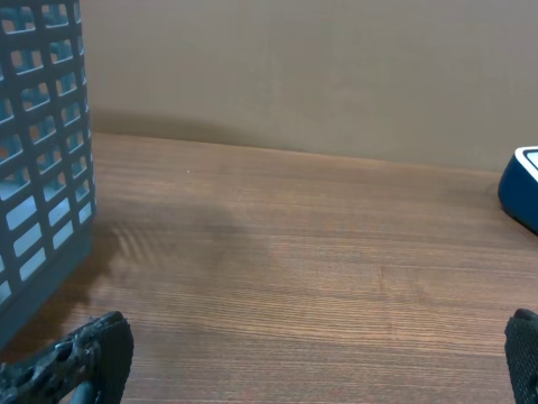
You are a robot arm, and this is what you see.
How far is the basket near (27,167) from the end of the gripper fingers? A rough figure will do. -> About 25cm
